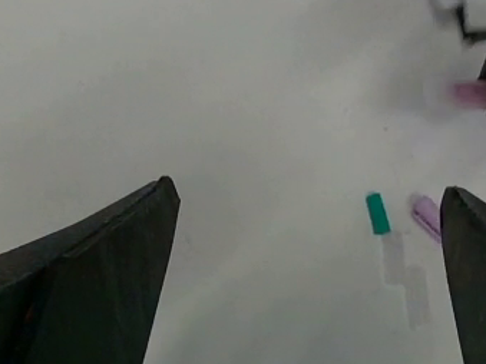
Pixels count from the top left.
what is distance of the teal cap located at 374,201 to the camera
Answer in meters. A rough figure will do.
0.43 m
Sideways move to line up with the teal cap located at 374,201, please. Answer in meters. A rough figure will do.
right by 0.04 m
